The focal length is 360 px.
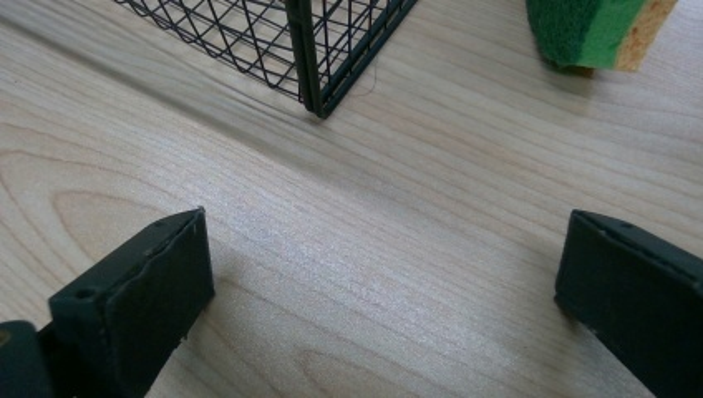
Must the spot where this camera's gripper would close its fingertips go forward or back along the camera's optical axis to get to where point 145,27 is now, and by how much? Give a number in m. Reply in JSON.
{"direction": "forward", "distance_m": 0.029}

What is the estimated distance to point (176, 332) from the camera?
0.072 m

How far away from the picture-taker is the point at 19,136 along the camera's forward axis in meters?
0.119

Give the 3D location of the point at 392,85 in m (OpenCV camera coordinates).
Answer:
(0.014, -0.040, 0.126)

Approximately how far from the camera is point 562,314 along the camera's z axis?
0.092m

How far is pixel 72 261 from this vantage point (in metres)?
0.100

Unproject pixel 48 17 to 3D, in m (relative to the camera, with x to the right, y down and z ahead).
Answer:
(-0.122, -0.073, 0.145)

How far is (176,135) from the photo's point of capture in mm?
119

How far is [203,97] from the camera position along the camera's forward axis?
0.125 m

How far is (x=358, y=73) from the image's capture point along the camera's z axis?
12.8cm

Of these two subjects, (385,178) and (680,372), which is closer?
(680,372)

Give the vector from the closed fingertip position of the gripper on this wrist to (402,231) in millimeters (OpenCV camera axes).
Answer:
(6, 3, -10)

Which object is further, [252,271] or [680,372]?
[252,271]

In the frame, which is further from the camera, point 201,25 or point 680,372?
point 201,25

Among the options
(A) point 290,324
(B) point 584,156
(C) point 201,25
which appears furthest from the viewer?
(C) point 201,25

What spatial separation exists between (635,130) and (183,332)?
143 millimetres

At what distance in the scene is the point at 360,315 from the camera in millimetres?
93

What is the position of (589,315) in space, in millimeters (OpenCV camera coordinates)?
(49, 24, 74)

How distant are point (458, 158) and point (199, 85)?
93mm

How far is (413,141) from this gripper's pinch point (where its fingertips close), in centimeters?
2.7

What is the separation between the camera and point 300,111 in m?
0.122

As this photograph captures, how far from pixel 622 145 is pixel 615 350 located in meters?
0.075

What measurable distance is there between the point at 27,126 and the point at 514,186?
0.161 meters

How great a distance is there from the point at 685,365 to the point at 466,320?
0.043 meters

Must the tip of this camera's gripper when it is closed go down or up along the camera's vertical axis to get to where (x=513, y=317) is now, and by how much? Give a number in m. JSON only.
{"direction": "down", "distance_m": 0.024}

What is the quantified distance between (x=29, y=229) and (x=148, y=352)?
0.243ft

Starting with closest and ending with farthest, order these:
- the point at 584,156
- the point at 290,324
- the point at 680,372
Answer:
the point at 680,372 → the point at 290,324 → the point at 584,156
